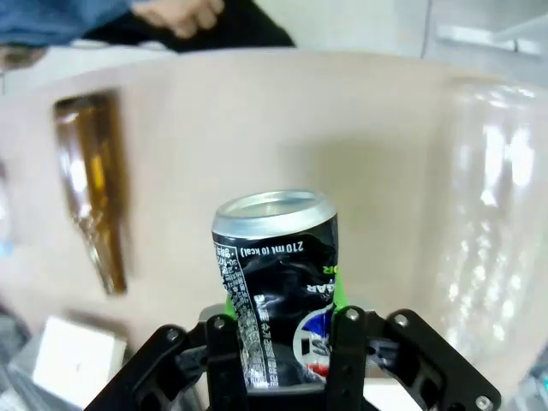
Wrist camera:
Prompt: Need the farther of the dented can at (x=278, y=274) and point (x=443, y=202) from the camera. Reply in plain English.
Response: That would be point (x=443, y=202).

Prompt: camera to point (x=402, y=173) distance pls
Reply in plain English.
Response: About 223 millimeters.

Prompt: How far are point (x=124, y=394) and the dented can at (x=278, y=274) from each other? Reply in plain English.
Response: Looks like 64 millimeters.

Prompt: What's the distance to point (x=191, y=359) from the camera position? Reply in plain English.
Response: I'd estimate 100 millimeters.

